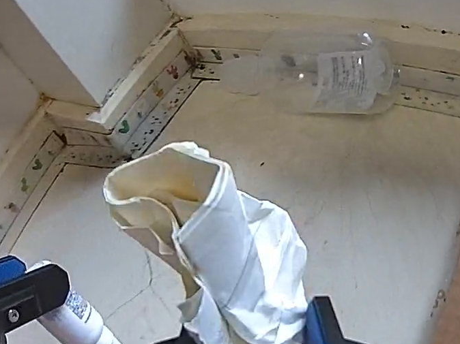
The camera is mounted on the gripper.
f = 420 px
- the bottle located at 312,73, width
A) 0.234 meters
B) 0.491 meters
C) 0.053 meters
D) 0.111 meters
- C)
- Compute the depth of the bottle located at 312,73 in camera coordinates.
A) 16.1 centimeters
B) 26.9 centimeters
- B)
